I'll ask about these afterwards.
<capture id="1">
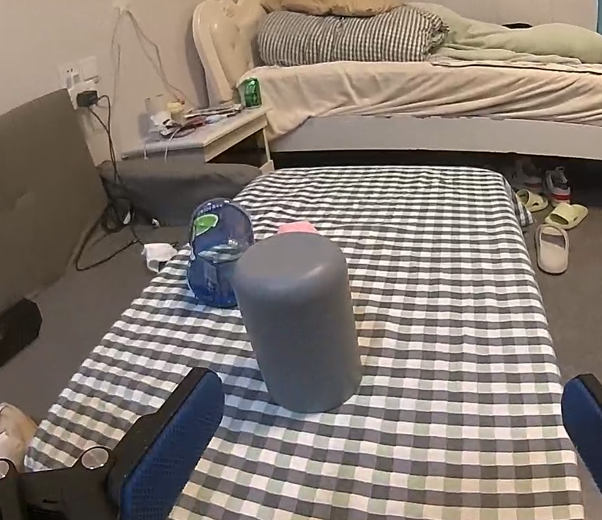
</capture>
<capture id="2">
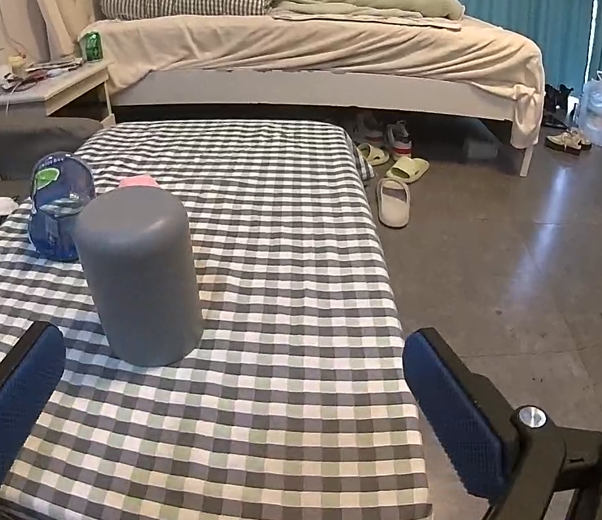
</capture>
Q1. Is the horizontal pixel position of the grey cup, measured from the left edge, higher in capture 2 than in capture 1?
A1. no

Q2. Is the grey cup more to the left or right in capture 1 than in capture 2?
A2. right

